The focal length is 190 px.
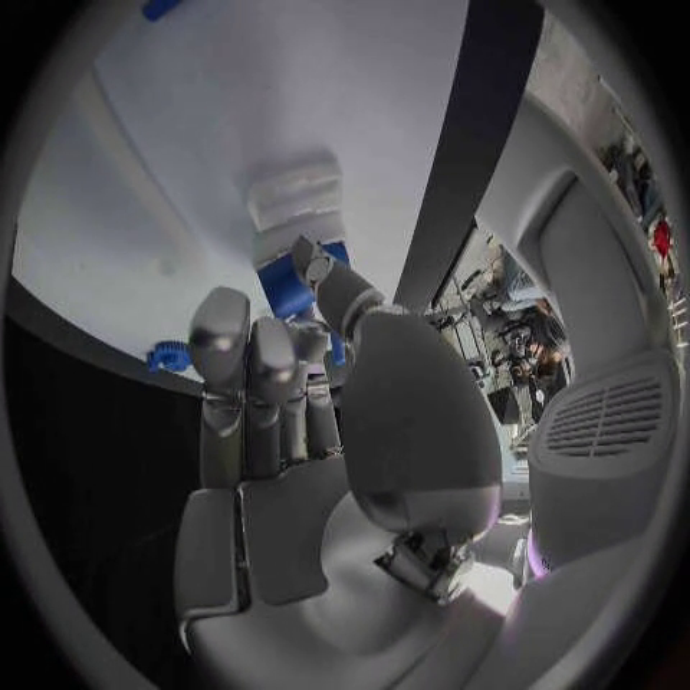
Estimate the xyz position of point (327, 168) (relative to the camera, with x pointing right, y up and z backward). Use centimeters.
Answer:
(-0.7, 8.2, -9.5)

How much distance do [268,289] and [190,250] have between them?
0.227 ft

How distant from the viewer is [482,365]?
1.139 meters

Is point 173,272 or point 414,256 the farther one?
point 414,256

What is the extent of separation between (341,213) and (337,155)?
37mm

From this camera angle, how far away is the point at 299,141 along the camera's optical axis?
80 millimetres

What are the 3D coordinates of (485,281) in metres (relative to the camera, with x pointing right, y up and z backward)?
(1.907, 0.670, -2.062)

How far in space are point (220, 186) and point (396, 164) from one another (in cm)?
10.9

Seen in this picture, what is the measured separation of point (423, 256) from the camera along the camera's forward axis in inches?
7.38

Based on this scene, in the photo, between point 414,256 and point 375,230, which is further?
point 414,256

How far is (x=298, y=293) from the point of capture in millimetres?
127

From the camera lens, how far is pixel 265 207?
100 millimetres

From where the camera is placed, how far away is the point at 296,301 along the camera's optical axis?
0.129 metres

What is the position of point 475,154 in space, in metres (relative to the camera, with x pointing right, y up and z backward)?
(0.099, 0.112, -0.094)

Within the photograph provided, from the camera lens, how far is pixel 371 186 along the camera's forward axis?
0.112m

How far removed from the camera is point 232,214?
104 millimetres

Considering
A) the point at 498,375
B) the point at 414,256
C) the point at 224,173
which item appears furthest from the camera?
the point at 498,375

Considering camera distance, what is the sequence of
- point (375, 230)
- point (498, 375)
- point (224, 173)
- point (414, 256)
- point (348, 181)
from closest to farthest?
point (224, 173) → point (348, 181) → point (375, 230) → point (414, 256) → point (498, 375)

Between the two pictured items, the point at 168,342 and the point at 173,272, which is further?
the point at 168,342

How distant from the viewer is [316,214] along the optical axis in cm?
12.0

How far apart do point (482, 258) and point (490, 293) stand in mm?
869

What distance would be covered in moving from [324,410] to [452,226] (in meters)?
0.176

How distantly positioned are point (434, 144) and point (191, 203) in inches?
6.16
